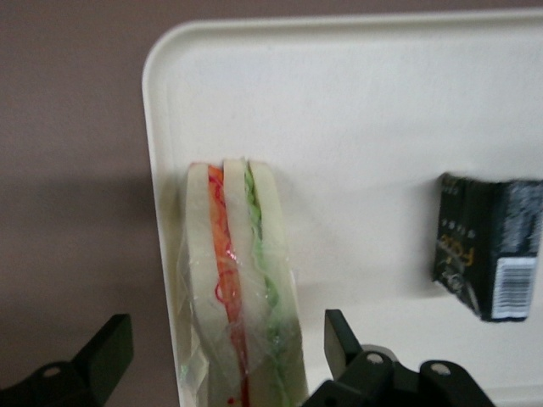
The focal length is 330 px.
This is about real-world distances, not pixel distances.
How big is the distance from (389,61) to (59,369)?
214mm

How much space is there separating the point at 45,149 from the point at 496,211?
0.822ft

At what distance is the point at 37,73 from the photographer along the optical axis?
0.189 meters

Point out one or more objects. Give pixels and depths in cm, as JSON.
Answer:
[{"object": "small black packet", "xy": [488, 246], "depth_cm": 16.2}, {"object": "sandwich", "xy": [242, 289], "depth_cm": 14.0}]

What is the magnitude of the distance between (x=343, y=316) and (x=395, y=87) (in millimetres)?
139

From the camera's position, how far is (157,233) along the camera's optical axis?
208 mm

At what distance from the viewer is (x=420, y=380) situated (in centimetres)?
10.0

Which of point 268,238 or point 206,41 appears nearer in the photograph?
point 268,238

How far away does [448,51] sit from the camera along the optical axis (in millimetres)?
194

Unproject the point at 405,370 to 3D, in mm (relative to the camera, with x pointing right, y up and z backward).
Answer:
(44, -54, -109)

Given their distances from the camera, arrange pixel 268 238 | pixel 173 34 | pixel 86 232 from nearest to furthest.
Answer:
1. pixel 268 238
2. pixel 173 34
3. pixel 86 232

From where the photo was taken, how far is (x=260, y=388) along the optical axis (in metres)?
0.129

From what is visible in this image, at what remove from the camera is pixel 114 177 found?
0.201m

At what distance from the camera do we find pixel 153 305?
21.7cm

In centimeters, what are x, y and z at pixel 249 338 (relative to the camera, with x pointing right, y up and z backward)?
(-1.0, -5.3, -13.2)

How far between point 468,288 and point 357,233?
0.223 feet

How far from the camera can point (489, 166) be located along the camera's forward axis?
0.679 ft

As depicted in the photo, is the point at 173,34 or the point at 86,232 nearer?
the point at 173,34
